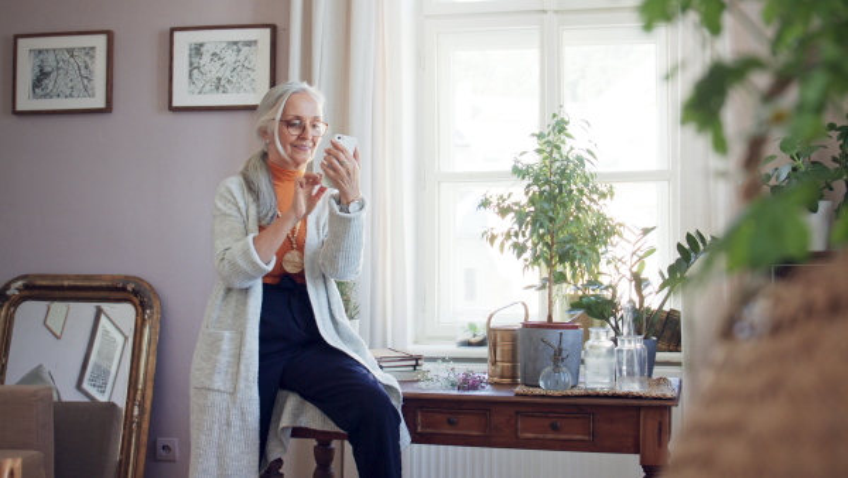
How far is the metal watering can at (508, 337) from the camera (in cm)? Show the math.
Edges: (511, 302), (511, 384)
True span: about 24.5 cm
Span in pixels = 384 - 302 = 82 px
Focal length: about 880 px
Distance = focal length * true span / span in pixels = 880 * 24.5 / 82 = 262.9 cm
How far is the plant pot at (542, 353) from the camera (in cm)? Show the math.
Edges: (517, 353), (582, 353)
True span: about 18.0 cm
Span in pixels = 582 - 517 = 65 px
Distance = focal length * true span / span in pixels = 880 * 18.0 / 65 = 243.7 cm
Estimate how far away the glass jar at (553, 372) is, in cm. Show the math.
Edges: (555, 356), (555, 391)
True span: about 9.4 cm
Span in pixels = 391 - 356 = 35 px
Distance = focal length * true span / span in pixels = 880 * 9.4 / 35 = 236.3 cm
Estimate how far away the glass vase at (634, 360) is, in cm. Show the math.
Edges: (631, 335), (632, 391)
True span: about 15.2 cm
Span in pixels = sqrt((632 - 631)^2 + (391 - 335)^2) = 56 px
Distance = focal length * true span / span in pixels = 880 * 15.2 / 56 = 238.9 cm
